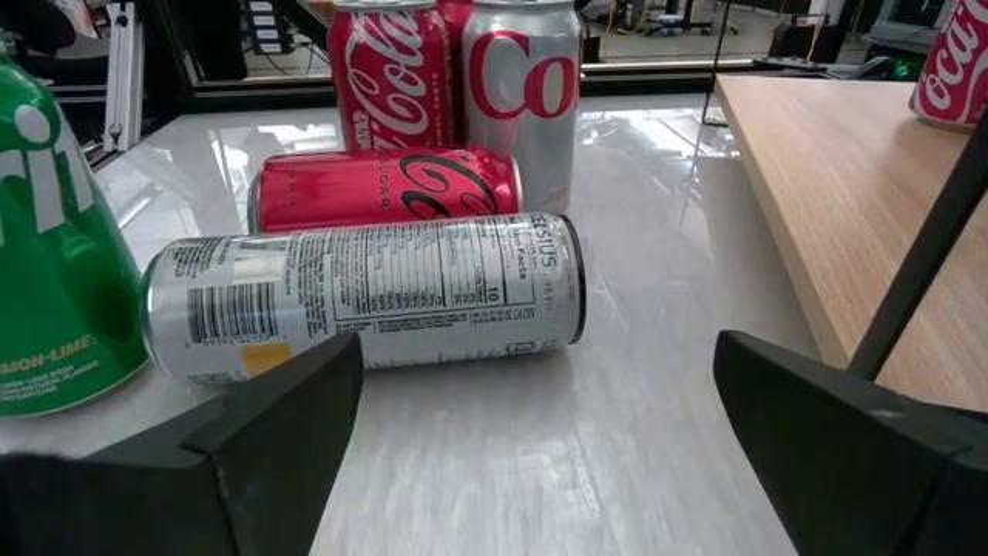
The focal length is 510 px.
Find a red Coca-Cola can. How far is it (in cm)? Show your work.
Position in the image: (320, 190)
Opposite edges: (251, 196), (517, 175)
Span in the image = sqrt((517 - 251)**2 + (196 - 175)**2) = 267 px
True span ~ 12.0 cm
Distance = focal length * true span / span in the image = 510 * 12.0 / 267 = 22.9 cm
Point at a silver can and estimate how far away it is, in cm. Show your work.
Position in the image: (451, 291)
Opposite edges: (142, 315), (584, 283)
Span in the image = sqrt((584 - 142)**2 + (315 - 283)**2) = 443 px
True span ~ 15.4 cm
Distance = focal length * true span / span in the image = 510 * 15.4 / 443 = 17.7 cm
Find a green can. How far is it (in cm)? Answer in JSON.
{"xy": [73, 354], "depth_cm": 17.8}
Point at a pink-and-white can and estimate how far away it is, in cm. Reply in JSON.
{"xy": [948, 101], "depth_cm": 30.5}
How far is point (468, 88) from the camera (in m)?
0.273
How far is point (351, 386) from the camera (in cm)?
10.0
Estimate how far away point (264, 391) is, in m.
0.077
